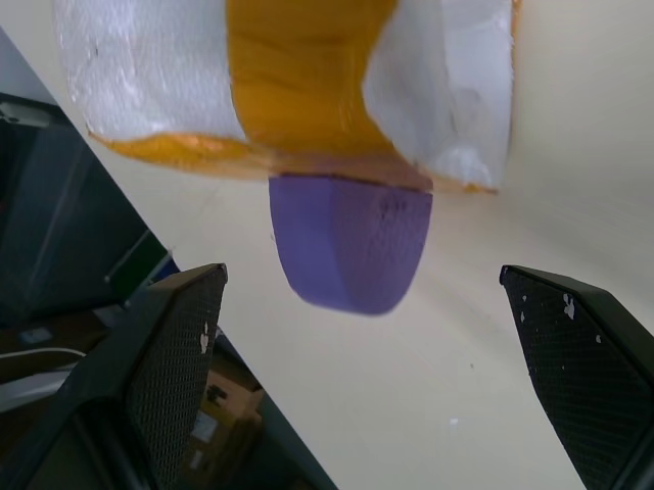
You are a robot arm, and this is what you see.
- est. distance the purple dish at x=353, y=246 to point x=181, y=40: 7.0 centimeters
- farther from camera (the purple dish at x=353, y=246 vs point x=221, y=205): point x=221, y=205
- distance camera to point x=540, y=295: 8.6 centimeters
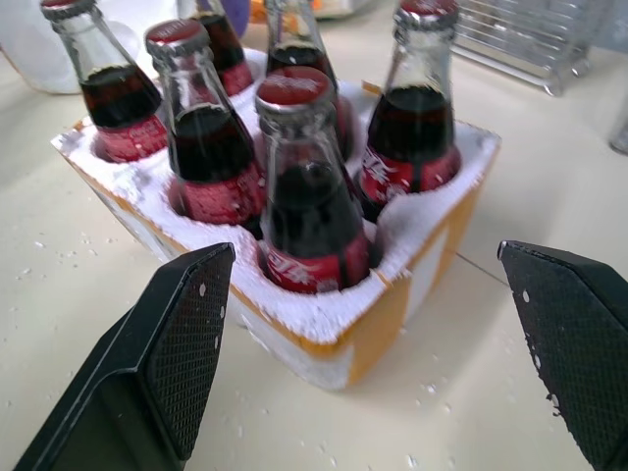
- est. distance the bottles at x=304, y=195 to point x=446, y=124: 8.8 centimeters
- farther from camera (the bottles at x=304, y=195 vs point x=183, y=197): point x=183, y=197
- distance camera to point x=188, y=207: 21.0 centimeters
